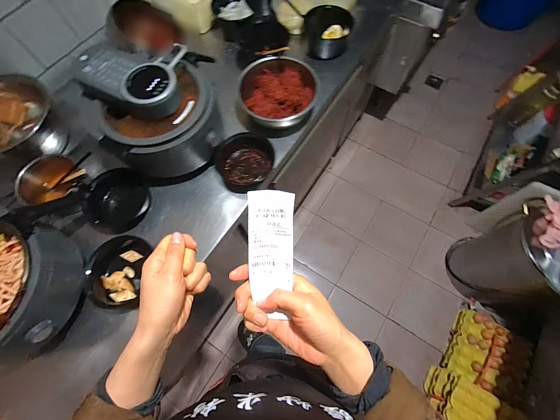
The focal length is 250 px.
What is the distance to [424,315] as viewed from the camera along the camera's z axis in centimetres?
142.4

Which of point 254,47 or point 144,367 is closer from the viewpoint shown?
point 144,367

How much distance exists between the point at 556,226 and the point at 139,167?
4.821 ft

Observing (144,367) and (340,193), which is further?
(340,193)

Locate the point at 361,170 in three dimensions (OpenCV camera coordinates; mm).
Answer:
(544, -262, 1697)

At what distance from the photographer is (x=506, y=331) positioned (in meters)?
1.25

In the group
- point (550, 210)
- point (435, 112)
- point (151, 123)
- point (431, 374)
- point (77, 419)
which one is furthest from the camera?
point (435, 112)

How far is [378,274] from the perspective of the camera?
1476mm

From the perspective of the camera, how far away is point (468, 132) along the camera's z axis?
6.555 ft

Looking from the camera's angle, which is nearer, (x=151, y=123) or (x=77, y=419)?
(x=77, y=419)

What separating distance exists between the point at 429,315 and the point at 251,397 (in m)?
1.51

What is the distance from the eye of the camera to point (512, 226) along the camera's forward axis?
1146 mm

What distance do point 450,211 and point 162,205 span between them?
5.476ft

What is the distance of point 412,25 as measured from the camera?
1119 millimetres

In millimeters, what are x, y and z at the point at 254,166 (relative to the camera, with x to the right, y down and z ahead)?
(-78, -130, 766)

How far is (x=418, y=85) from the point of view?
2.01m

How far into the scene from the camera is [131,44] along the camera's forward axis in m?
0.75

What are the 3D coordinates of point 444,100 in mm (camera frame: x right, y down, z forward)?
(1319, -873, 2037)

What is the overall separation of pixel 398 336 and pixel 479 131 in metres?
1.64

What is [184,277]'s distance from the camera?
0.33 metres

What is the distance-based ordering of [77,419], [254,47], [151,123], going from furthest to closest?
[254,47] > [151,123] > [77,419]

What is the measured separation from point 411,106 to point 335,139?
962mm

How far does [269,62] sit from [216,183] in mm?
420
